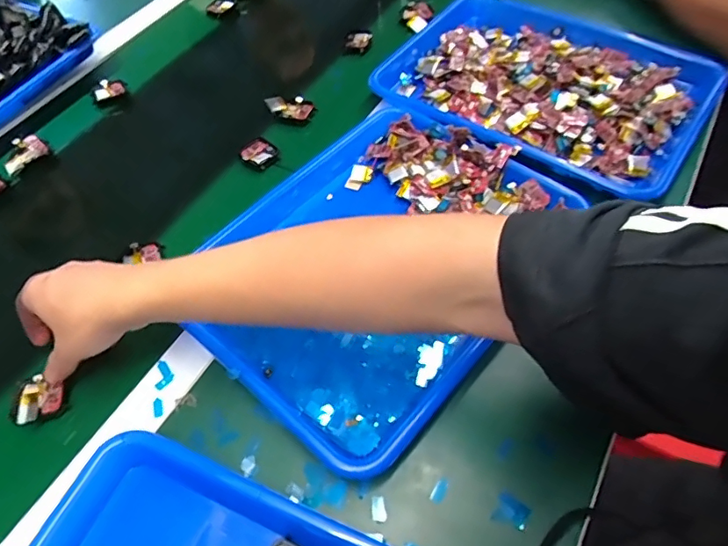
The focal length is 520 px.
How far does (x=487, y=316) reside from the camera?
31.1 centimetres

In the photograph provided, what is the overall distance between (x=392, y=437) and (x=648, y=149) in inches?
15.47

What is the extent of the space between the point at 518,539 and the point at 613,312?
184 mm

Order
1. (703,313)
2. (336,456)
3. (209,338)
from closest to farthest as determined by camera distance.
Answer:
(703,313) < (336,456) < (209,338)

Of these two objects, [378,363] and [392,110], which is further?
[392,110]

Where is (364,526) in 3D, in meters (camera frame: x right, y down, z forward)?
(0.000, 0.175, 0.358)

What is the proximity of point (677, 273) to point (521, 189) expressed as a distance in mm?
242

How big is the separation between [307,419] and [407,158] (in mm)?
282

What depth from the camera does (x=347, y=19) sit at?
1453mm

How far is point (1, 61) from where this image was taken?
60.6 cm

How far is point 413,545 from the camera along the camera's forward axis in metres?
0.349

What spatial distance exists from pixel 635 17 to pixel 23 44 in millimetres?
809

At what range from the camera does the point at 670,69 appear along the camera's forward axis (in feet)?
1.921

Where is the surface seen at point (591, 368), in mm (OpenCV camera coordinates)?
(121, 51, 281)

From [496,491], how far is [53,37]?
0.713 m

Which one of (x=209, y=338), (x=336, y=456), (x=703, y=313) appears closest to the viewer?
(x=703, y=313)

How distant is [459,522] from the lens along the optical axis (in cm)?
35.8

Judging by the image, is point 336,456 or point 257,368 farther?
point 257,368

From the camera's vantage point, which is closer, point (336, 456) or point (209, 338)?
point (336, 456)

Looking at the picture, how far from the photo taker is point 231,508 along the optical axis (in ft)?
1.174

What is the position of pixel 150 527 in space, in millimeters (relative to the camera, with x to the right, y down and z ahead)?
(-149, 177, 354)

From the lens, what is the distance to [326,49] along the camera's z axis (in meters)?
1.463

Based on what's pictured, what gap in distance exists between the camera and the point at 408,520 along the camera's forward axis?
360 millimetres
